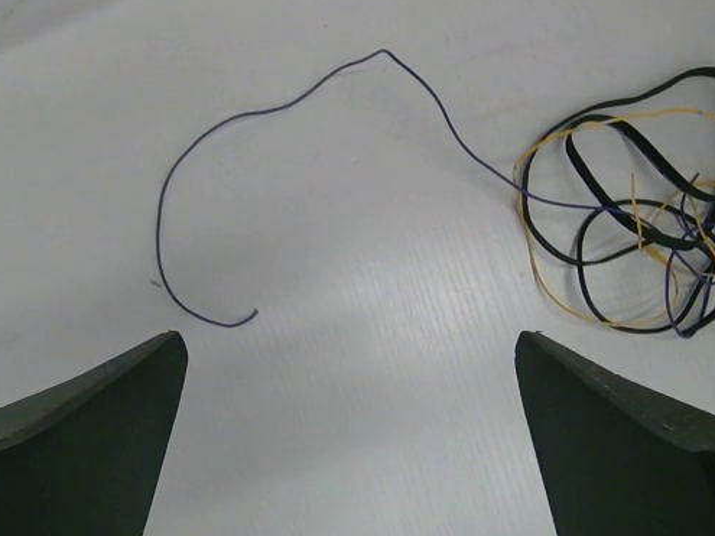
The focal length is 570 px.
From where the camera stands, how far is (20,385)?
1.015 ft

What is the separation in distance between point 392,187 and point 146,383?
23.4cm

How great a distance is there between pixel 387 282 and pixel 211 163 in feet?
0.40

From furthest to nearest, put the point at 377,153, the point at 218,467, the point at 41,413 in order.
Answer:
the point at 377,153 → the point at 218,467 → the point at 41,413

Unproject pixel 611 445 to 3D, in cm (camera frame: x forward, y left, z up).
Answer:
(9.5, -4.3, -3.0)

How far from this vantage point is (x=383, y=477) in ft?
1.06

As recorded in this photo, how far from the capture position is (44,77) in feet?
1.06

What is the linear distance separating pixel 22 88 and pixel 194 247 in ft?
0.44

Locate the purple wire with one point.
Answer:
[267,111]

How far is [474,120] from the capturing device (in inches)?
13.53

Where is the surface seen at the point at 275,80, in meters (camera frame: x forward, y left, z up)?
(0.335, 0.048, 0.110)

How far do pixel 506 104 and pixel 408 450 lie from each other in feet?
0.70

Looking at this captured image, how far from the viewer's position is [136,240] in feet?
1.05

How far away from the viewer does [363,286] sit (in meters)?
0.33

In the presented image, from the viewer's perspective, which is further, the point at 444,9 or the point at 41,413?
the point at 444,9

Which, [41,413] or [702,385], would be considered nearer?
[41,413]

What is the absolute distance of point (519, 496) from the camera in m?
0.33

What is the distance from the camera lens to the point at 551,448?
124 mm
